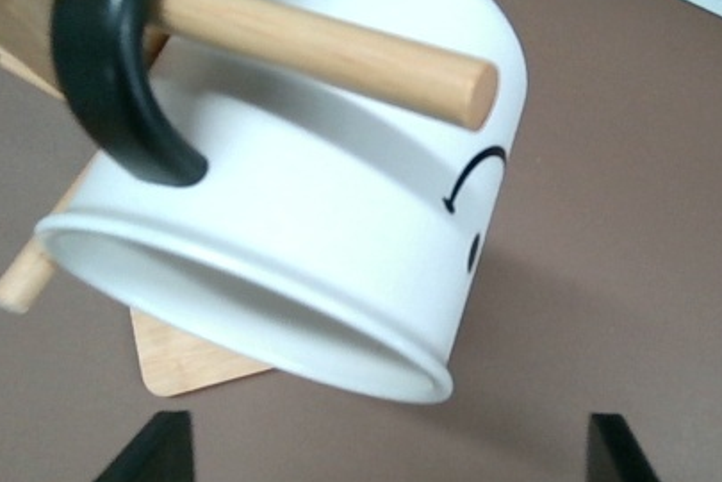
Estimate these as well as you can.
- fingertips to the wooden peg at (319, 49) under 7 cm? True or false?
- false
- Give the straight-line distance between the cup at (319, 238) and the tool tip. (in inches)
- 2.8 in
